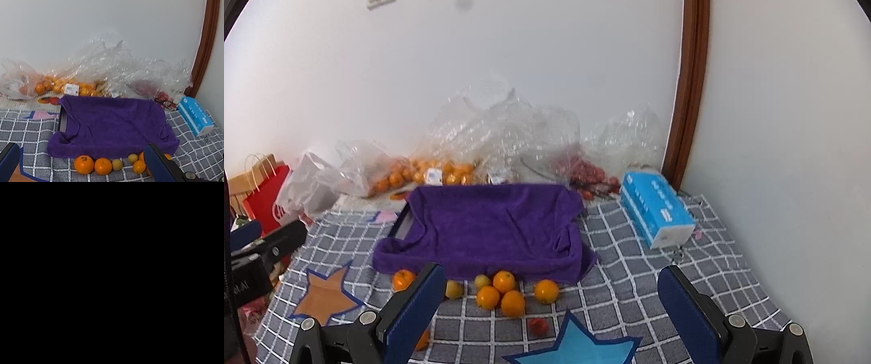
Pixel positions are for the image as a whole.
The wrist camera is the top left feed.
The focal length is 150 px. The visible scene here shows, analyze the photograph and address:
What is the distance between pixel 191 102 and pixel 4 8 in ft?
2.613

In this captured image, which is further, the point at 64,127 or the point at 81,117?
the point at 81,117

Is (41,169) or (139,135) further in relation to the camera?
(139,135)

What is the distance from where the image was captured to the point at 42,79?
0.524 metres

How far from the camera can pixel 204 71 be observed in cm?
68.0

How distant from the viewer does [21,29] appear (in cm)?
44.9

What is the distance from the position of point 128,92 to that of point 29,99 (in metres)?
0.362

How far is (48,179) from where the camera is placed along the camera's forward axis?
0.246 meters

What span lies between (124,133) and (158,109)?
0.165 m

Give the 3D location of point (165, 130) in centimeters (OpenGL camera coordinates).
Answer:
(16.6, -11.4, -42.0)

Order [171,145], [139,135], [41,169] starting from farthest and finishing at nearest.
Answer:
[139,135] → [171,145] → [41,169]

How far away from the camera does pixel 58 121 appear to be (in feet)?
1.191

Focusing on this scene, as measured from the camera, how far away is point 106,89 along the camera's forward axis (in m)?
0.526

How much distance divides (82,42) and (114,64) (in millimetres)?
149

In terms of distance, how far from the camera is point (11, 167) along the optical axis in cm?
7.3

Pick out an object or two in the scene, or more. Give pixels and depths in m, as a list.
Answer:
- purple towel [114,124]: 0.437 m

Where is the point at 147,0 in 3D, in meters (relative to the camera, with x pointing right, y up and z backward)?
(0.162, 0.362, -0.510)

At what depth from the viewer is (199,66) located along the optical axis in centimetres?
69.0
